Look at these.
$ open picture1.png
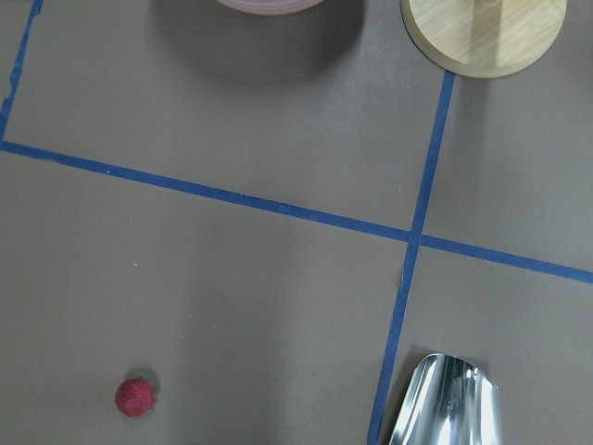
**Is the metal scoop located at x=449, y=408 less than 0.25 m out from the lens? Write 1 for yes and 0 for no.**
0

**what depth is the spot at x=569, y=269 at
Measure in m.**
0.379

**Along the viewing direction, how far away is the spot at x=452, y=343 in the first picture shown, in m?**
0.377

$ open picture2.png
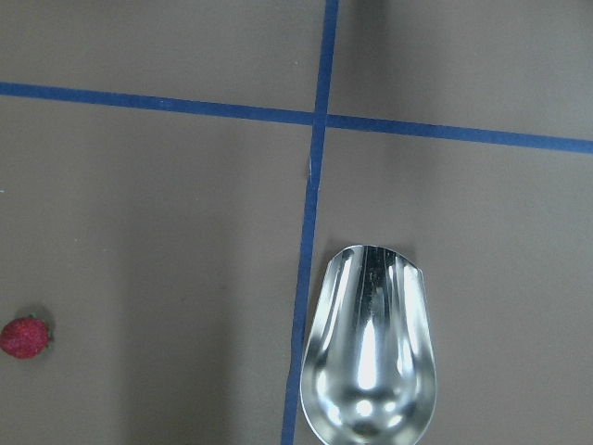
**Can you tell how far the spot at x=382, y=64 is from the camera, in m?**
0.332

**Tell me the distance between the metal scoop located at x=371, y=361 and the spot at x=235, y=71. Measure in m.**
0.244

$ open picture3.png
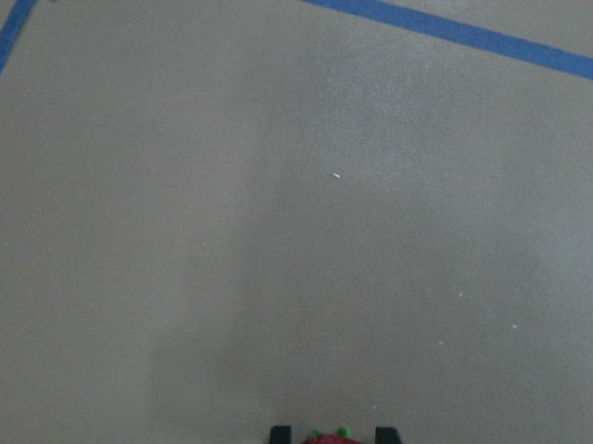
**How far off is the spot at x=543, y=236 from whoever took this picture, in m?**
0.185

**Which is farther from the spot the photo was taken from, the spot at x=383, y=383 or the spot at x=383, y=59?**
spot at x=383, y=59

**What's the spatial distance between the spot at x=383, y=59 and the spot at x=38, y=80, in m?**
0.167

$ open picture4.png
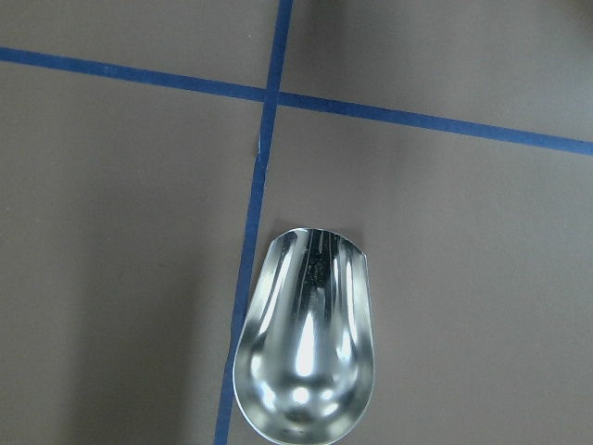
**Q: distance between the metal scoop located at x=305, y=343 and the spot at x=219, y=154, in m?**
0.153

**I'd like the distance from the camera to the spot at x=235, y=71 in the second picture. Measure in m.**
0.331

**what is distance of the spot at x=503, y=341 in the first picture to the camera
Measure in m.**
0.376

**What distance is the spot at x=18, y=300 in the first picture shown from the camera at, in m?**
0.389

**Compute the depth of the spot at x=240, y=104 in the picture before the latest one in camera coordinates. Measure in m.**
0.201

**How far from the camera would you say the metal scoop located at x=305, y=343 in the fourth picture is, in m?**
0.310

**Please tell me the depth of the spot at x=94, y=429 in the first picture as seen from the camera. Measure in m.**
0.379

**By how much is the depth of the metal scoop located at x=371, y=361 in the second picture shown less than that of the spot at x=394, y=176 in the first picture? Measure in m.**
0.067

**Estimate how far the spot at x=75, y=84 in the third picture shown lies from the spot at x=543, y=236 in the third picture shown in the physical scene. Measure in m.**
0.226

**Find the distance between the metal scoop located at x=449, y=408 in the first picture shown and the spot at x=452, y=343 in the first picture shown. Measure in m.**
0.053

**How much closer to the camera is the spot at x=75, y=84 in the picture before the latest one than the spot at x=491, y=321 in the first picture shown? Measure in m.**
0.171

